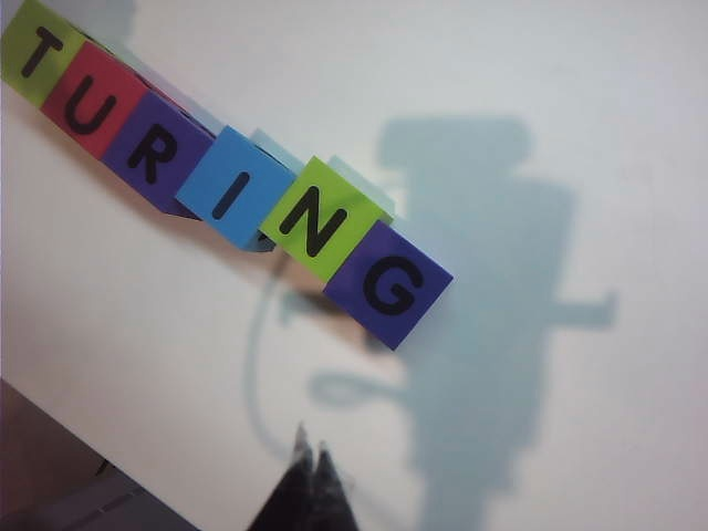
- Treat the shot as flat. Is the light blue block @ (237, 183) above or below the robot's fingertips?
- In the shot, the light blue block @ (237, 183) is above the robot's fingertips.
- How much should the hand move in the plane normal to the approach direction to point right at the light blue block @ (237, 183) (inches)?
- It's 2.5 inches left and 1.0 inches down.
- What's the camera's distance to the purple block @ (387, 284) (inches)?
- The depth is 10.3 inches.
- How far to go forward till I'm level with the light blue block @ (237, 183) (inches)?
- 7.7 inches more.
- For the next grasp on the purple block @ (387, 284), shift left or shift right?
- My answer: right.
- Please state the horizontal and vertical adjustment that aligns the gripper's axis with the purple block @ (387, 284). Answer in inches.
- Go 0.8 inches right and 2.5 inches down.
